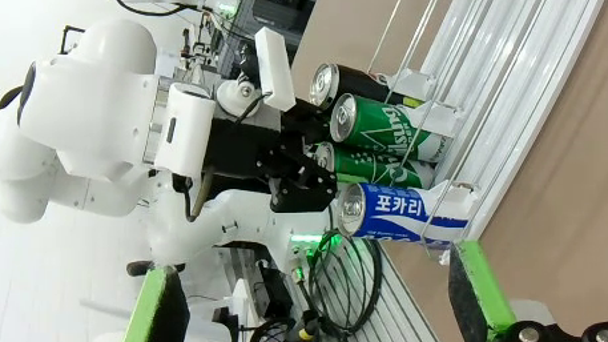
**Let's figure out how wide the green can @ (369, 125) is. Answer in a sentence.**
It's about 5 cm across.

**From the camera, how far is the green can @ (369, 125)? Tell me briefly.**
Looks like 48 cm.

